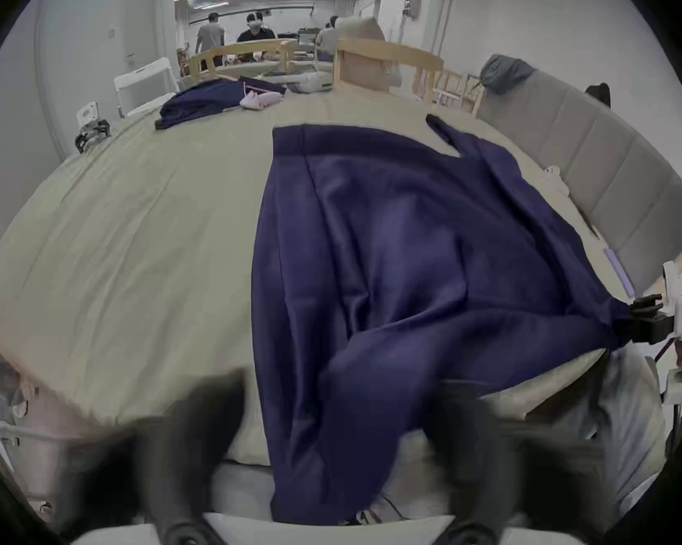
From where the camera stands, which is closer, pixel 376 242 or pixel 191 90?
pixel 376 242

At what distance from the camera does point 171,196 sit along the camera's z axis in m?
0.24

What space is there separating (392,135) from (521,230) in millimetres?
238

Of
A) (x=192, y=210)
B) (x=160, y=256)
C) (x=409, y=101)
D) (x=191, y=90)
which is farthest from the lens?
(x=409, y=101)

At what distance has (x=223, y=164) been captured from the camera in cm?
29.2

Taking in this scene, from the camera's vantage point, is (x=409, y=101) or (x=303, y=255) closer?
(x=303, y=255)

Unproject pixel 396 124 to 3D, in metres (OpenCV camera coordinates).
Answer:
(0.141, -0.364, 0.483)

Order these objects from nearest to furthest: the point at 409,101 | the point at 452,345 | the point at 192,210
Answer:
the point at 452,345 → the point at 192,210 → the point at 409,101

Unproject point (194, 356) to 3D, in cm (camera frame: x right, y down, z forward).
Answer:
(-10.7, 6.2, 14.0)

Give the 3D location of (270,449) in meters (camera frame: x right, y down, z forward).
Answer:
(-0.042, 0.109, 0.109)

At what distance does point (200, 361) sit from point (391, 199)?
24.4 cm

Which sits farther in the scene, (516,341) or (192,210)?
(192,210)

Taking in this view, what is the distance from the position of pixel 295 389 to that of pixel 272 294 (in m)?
0.07

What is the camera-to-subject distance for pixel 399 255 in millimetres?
203

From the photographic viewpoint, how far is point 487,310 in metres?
0.16

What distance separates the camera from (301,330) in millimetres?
155

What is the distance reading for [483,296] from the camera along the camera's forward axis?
18.3cm

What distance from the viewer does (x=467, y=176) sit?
33.2 cm

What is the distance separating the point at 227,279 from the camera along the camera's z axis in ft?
0.60

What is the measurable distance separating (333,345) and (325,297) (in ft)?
0.12

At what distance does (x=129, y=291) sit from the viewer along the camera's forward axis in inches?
6.24

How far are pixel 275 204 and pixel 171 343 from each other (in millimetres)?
172

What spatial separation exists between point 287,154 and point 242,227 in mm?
147
